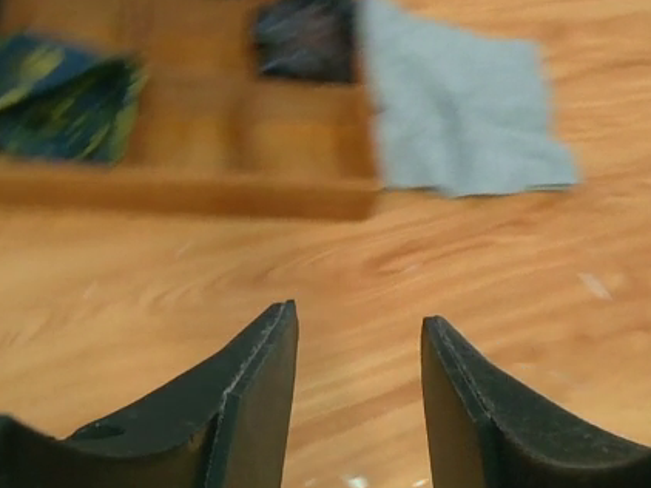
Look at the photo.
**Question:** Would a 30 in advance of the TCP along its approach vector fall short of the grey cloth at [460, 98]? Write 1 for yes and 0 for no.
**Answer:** 0

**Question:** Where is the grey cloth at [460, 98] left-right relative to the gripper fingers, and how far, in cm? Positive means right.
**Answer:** 8.0

